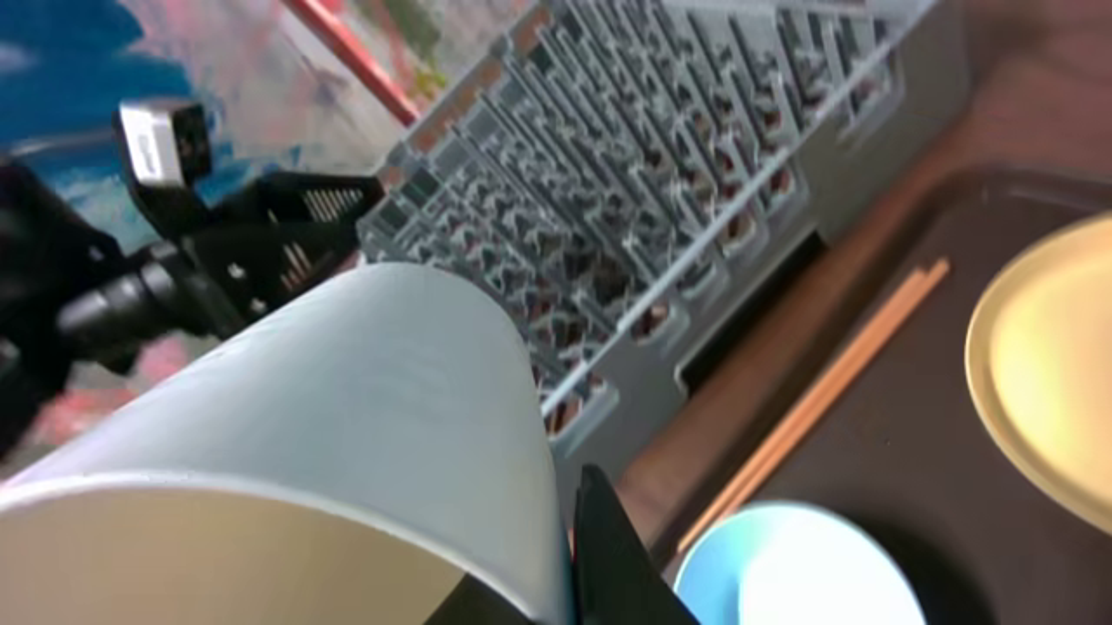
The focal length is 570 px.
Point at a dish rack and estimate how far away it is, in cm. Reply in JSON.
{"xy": [666, 136], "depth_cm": 56.2}
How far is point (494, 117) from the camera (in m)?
0.75
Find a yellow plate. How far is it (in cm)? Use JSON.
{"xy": [1039, 327], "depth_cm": 31.5}
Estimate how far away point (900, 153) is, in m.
0.41
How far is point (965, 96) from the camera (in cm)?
41.4
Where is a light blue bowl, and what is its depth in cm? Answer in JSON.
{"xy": [786, 566], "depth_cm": 32.6}
